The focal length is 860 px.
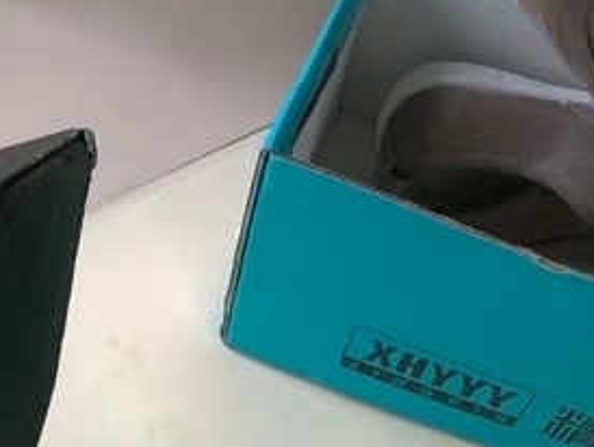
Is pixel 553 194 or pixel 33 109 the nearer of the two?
pixel 553 194

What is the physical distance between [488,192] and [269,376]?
0.092 metres

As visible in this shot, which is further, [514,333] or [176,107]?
[176,107]

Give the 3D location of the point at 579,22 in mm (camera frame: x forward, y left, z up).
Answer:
(189, -64, 45)

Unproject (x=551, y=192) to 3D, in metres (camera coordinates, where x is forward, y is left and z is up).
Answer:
(0.267, -0.080, 0.010)

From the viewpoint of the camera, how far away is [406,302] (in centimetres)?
22.7

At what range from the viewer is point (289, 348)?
0.848 ft

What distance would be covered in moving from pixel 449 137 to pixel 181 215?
99 mm

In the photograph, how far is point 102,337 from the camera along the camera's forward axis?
0.274 m

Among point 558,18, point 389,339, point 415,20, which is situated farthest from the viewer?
point 415,20

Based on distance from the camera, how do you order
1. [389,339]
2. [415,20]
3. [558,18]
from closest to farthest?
1. [558,18]
2. [389,339]
3. [415,20]

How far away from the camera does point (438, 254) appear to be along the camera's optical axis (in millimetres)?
209

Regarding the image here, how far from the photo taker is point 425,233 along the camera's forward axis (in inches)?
8.07

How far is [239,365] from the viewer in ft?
0.885

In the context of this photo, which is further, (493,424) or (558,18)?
(493,424)

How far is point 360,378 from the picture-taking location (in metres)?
0.258

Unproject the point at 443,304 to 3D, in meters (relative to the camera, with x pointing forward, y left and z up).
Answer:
(0.222, -0.037, -0.021)

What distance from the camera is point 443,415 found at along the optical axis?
258mm

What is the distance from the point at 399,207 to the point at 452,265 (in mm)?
22

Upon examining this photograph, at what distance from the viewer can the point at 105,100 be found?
34.4 cm

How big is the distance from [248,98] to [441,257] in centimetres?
16.3

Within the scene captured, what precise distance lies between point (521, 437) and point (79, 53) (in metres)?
0.234

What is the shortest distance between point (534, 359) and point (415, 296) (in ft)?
0.116
